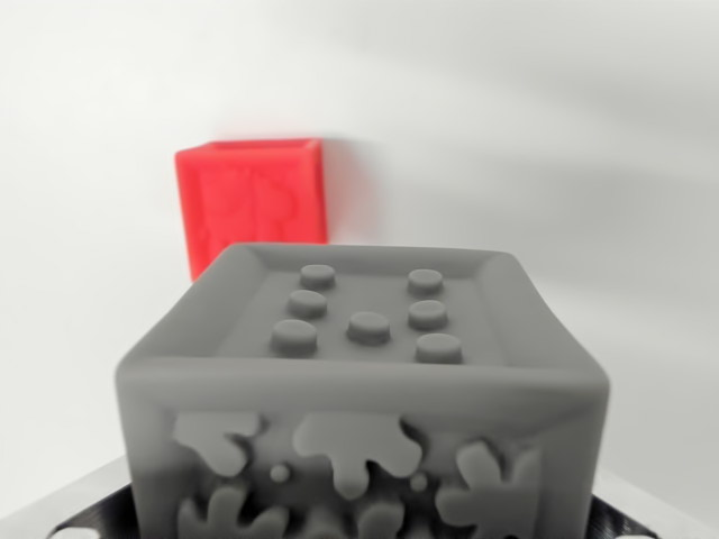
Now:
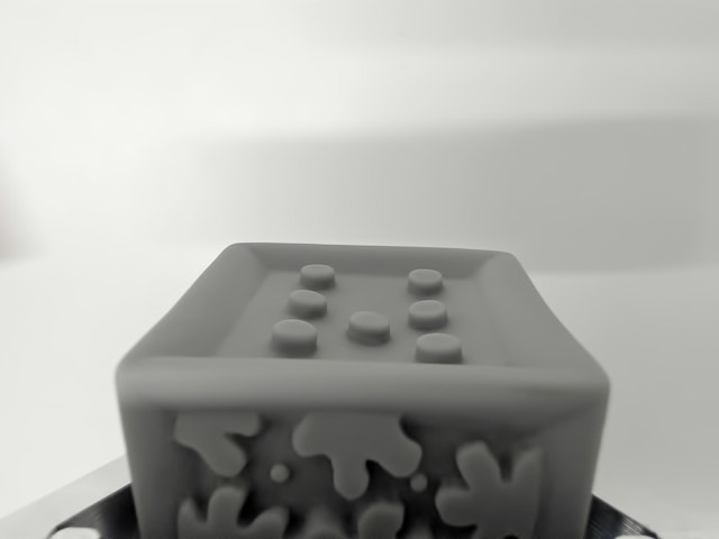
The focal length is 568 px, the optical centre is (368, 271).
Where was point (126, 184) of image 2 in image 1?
[477, 218]
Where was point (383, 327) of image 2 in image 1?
moved
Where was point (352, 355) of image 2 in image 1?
moved
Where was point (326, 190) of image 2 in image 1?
[627, 262]
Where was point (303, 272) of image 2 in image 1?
moved
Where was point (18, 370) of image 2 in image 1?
hidden
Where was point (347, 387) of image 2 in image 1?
moved
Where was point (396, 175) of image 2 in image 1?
[684, 265]
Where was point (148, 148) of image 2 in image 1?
[506, 196]
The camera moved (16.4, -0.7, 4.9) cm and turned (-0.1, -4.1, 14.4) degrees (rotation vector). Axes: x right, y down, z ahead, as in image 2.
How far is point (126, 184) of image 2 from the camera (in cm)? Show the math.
Match in image 1: (477, 218)
Lens distortion: small
Corrected for the turn = (477, 218) rotated by (0.1, 4.1, -14.4) degrees = (502, 185)
Shift in x = 502 - 126 = 376 px
Pixels from centre = 502 - 368 = 134 px
Depth = (focal length * move right - pixels from centre * move ahead) / shift = (568 * 16.4 - 134 * 4.9) / 376 = (9315.2 - 656.6) / 376 = 8658.6 / 376 = 23.0 cm
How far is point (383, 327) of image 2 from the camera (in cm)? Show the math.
Match in image 1: it moved, so can't triangulate
Depth by eye ≈ 8.1 cm
